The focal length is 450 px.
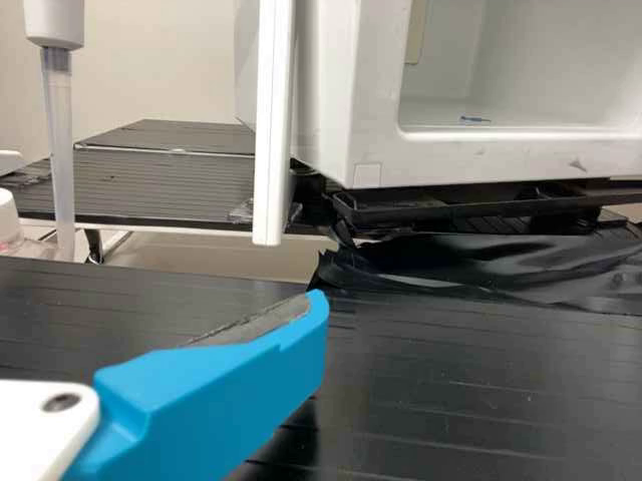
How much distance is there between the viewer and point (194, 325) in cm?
23.4

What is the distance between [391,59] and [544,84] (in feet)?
0.996

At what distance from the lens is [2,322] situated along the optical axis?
0.227 metres

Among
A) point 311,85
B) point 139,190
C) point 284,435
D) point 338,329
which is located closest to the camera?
point 284,435

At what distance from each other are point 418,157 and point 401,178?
1.8 centimetres

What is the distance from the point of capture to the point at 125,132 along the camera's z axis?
0.754 meters

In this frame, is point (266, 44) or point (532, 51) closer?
point (266, 44)

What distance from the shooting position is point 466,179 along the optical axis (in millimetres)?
324

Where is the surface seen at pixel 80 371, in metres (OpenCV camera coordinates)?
(-0.104, 0.057, 0.197)

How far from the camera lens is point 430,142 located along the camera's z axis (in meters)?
0.304

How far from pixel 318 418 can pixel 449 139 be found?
0.209 meters

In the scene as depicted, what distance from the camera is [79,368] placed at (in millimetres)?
199

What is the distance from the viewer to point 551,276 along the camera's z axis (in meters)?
0.339

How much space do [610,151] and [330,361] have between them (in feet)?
0.962

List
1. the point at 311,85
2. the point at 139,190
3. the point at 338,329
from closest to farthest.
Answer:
the point at 338,329
the point at 311,85
the point at 139,190

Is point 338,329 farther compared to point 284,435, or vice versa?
point 338,329

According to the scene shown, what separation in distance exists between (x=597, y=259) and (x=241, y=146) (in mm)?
509

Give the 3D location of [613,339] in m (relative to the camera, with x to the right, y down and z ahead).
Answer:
(0.157, 0.053, 0.244)

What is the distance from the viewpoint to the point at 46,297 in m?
0.251

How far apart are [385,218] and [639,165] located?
0.746ft

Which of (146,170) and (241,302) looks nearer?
(241,302)

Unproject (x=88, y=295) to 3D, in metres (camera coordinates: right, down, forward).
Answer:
(-0.130, 0.031, 0.254)

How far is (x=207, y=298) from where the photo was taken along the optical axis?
259 mm
